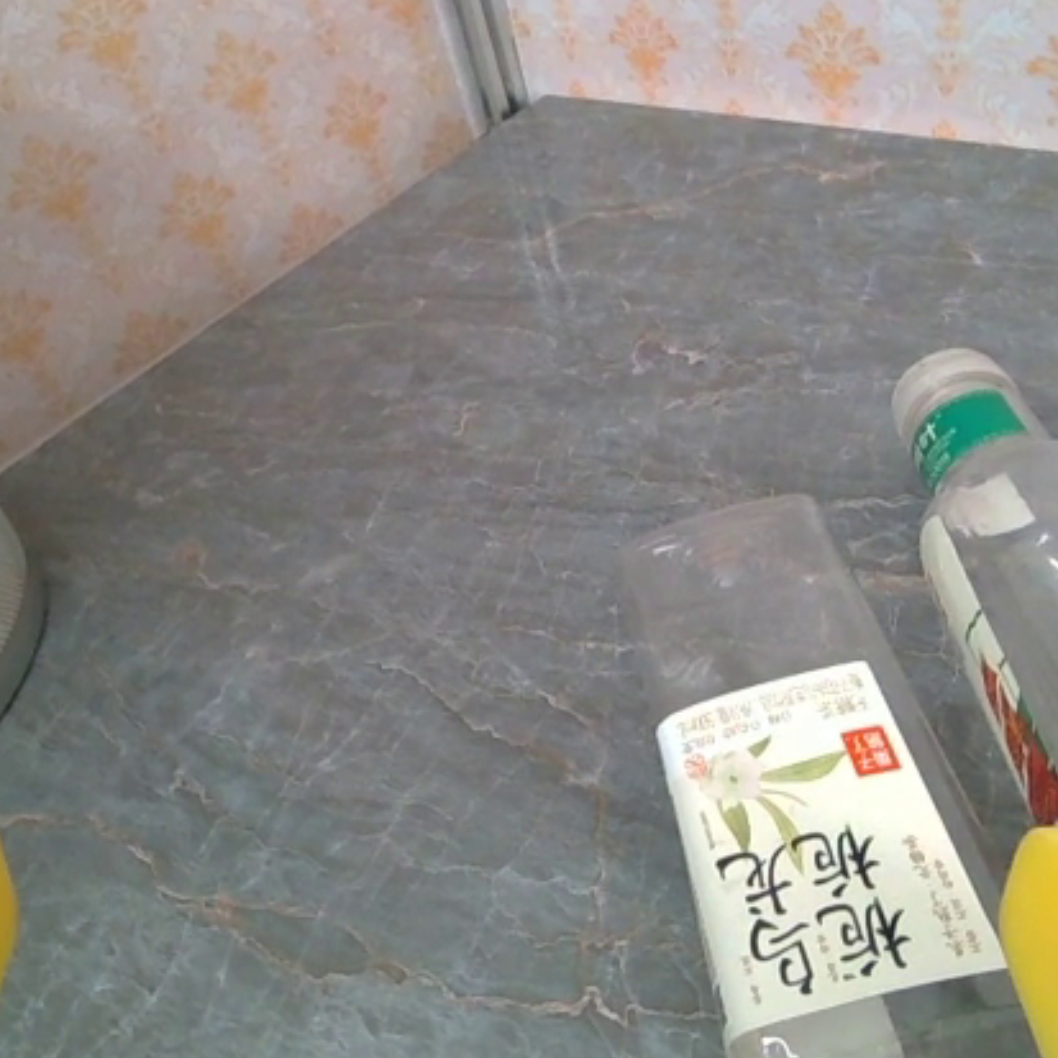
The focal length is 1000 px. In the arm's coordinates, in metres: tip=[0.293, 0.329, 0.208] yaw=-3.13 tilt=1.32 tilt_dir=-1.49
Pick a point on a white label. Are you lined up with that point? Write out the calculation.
White label: at (818, 854)
Where the gripper would land if it went straight down: below the image
Gap right in the image ~ 0.036 m
Gap up in the image ~ 0.073 m
Image right, in the arm's axes = (cos(yaw), sin(yaw)) = (cos(-3.13), sin(-3.13)) = (-1.000, -0.012)
Image up, in the arm's axes = (-sin(yaw), cos(yaw)) = (0.012, -1.000)
Move = gap right * image right + gap up * image up = 0.036 * (-1.000, -0.012) + 0.073 * (0.012, -1.000) = (-0.035, -0.073) m
Target = tip + move = (0.293, 0.329) + (-0.035, -0.073) = (0.258, 0.256) m
Length of the move = sqrt((-0.035)**2 + (-0.073)**2) = 0.081 m
Lined up (within 0.02 m)? 0.081 >= 0.02, so no
